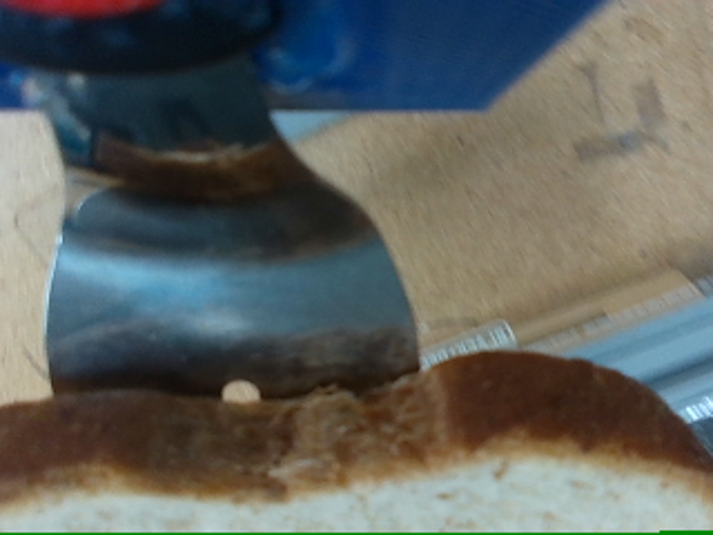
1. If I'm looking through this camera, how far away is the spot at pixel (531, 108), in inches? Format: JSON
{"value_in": 12.9}
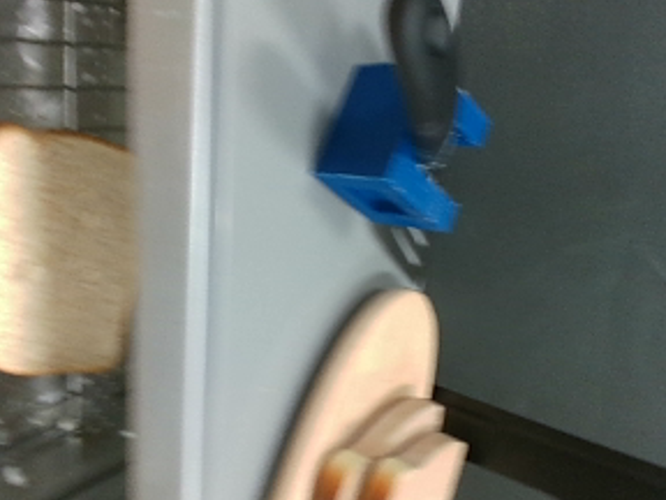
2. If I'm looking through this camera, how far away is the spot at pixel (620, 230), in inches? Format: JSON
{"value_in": 18.5}
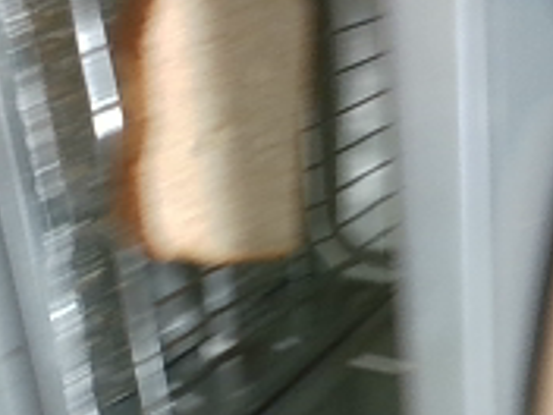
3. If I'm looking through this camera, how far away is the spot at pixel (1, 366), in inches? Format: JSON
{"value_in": 14.2}
